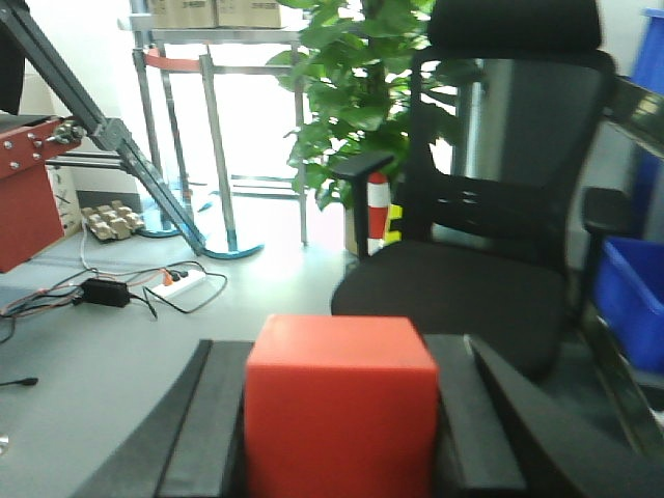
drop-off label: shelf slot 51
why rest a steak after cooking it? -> Resting lets the juices settle so less runs out when you cut it.
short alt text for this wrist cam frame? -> Gripper holding a red block near an office chair
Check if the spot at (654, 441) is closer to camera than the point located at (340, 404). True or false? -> false
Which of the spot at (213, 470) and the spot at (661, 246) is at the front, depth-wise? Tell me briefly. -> The spot at (213, 470).
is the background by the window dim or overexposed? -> Overexposed
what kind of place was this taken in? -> An indoor workshop or lab
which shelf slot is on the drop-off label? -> The label says shelf slot 51.
